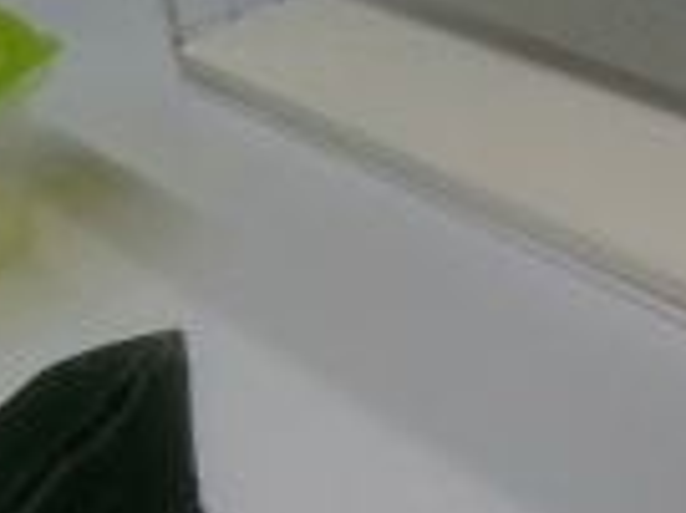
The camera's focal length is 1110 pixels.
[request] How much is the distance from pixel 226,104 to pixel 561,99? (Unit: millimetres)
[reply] About 129 millimetres.
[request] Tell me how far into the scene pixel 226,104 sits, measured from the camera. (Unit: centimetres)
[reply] 43.6 centimetres.
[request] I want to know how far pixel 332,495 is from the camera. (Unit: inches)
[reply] Pixel 332,495 sits about 10.6 inches away.
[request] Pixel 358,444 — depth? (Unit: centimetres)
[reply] Close to 28.1 centimetres.
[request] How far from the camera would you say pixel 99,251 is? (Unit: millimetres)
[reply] Around 364 millimetres.
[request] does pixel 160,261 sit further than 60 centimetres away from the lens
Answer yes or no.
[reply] no
